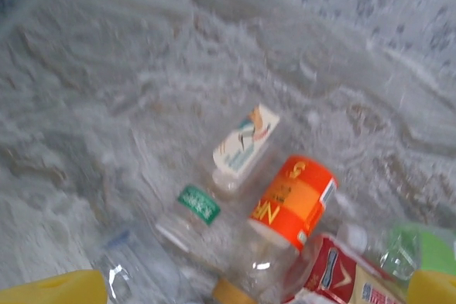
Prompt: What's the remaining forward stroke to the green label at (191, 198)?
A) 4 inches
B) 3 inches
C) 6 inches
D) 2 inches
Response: C

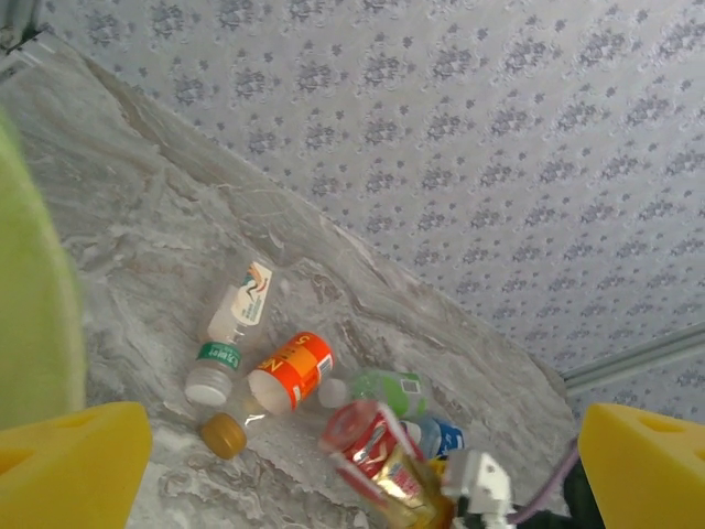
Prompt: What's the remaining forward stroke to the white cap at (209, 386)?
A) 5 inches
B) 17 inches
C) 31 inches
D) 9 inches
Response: D

